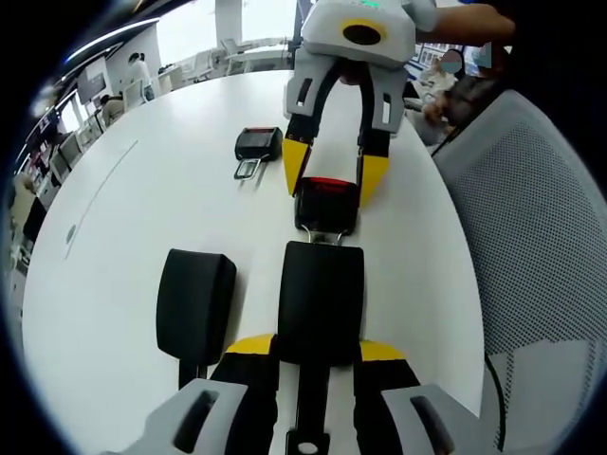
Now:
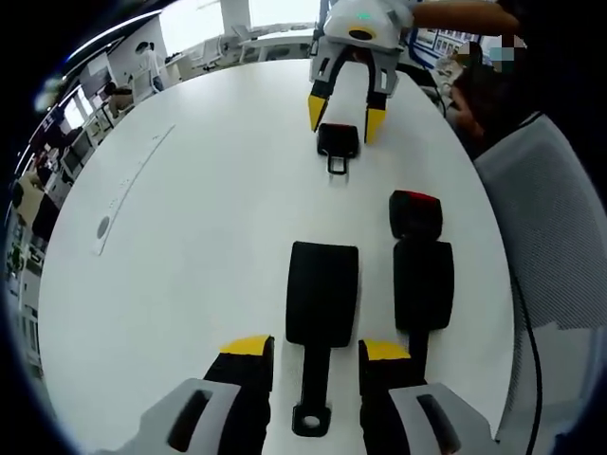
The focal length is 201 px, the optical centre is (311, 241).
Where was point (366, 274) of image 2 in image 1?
[253, 288]
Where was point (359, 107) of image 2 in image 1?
hidden
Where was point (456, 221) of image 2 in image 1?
[393, 226]
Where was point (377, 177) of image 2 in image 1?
hidden
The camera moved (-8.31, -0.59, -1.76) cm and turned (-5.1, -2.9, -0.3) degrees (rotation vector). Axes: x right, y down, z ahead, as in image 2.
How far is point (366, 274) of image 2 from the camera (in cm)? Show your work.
Same point in image 1: (253, 288)
Lens distortion: small
With the camera's turn undone = (253, 288) rotated by (5.1, 2.9, 0.3) degrees = (265, 269)
Disparity in x = 265 − 366 = -101 px
Pixels from centre = 265 − 311 = -46 px
Depth = (focal length × move right − pixels from centre × move ahead) ÷ disparity = (201 × (-8.31) − (-46) × (-1.76)) ÷ (-101) = (-1670.31 − 80.96) ÷ (-101) = -1751.27 ÷ (-101) = 17.3 cm
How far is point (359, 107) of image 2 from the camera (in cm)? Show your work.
Same point in image 1: hidden, so can't triangulate
Depth by eye ≈ 27.5 cm
